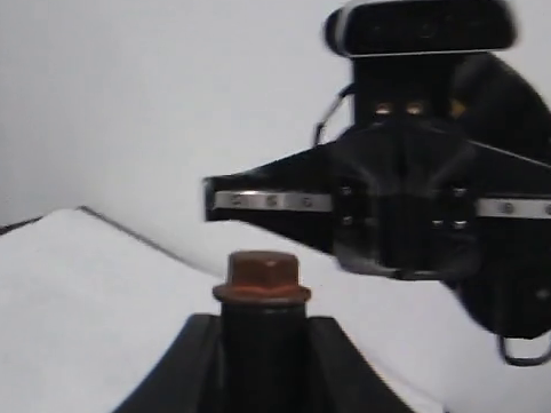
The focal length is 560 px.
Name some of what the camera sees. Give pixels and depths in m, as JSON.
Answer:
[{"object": "black sleeve", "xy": [261, 405], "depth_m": 0.105}, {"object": "bolt", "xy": [261, 276], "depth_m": 0.108}]

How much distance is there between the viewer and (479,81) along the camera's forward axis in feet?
0.741

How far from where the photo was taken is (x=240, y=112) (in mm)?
731

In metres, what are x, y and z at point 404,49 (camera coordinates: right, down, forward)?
(0.048, -0.058, 0.212)

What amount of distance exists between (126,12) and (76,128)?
19.7 cm

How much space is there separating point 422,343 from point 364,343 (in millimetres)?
103

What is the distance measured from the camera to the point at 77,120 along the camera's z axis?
833 mm

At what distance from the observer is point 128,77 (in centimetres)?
77.6

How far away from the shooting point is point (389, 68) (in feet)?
0.725

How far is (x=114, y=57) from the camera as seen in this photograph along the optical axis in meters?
0.775

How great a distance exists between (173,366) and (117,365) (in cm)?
39.5

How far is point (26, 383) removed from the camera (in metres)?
0.404

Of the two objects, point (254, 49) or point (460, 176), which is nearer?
point (460, 176)

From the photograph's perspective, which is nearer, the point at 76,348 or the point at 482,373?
the point at 76,348

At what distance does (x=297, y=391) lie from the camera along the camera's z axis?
0.353ft

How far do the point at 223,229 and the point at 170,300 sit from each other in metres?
0.179

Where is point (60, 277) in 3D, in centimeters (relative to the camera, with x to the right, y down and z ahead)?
(-19.6, 6.5, 50.9)

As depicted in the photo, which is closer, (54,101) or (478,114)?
(478,114)
